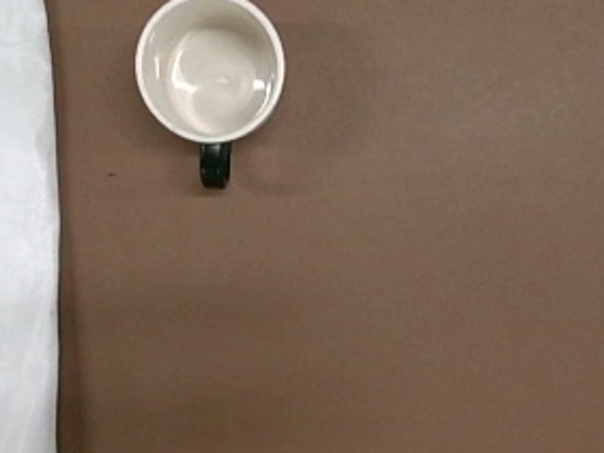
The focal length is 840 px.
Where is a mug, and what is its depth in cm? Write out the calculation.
Location: (211, 59)
Edges: (164, 4), (255, 127)
Size in the image = √((255 - 164)² + (127 - 4)²) = 153 px
True size ≈ 10.9 cm
Depth = focal length · true size / size in the image = 840 · 10.9 / 153 = 59.8 cm
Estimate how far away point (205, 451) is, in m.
0.648
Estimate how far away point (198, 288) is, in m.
0.632
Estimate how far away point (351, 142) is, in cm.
61.6
